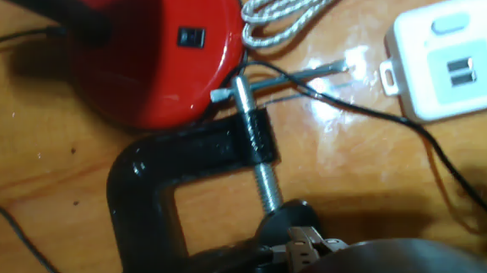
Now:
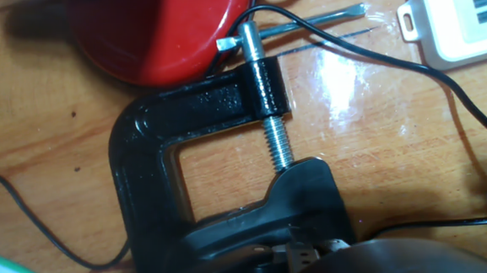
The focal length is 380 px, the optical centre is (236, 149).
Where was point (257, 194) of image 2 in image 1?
[247, 231]
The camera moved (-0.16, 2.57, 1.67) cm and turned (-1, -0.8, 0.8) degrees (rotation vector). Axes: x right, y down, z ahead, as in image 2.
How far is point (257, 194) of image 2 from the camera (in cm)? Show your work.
In image 1: (247, 231)
Lens distortion: small
Without the rotation = (247, 231) rotated by (1, 0.8, -0.8) degrees = (253, 224)
Parallax in y = 224 - 194 = 30 px
Pixels from centre = 224 - 149 = 75 px
Depth = (focal length × move down - pixels from centre × move ahead) / parallax = (380 × 2.57 - 75 × 1.67) / 30 = (976.6 - 125.25) / 30 = 851.35 / 30 = 28.4 cm
